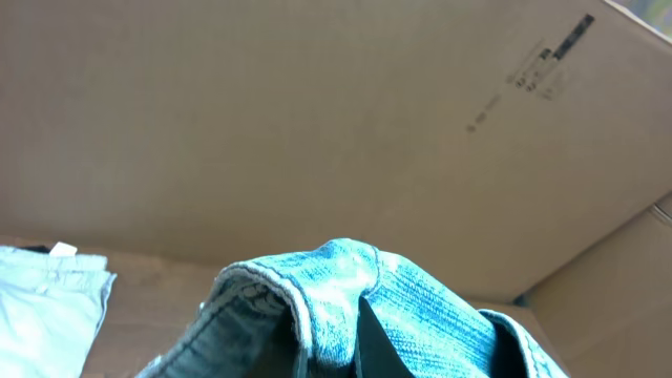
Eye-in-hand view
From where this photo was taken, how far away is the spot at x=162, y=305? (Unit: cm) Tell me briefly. The distance between the lens and the spot at x=162, y=305 is 68.2cm.
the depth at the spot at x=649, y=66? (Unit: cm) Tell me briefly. The depth of the spot at x=649, y=66 is 55.7cm.
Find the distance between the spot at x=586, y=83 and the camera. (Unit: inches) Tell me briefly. In this image, the depth of the spot at x=586, y=83 is roughly 22.3in.
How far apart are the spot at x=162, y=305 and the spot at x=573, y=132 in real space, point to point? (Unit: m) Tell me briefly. Taking depth into account, the spot at x=162, y=305 and the spot at x=573, y=132 are 0.868m apart.
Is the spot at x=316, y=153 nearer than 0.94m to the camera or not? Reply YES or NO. YES
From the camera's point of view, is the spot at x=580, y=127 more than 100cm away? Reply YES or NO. NO
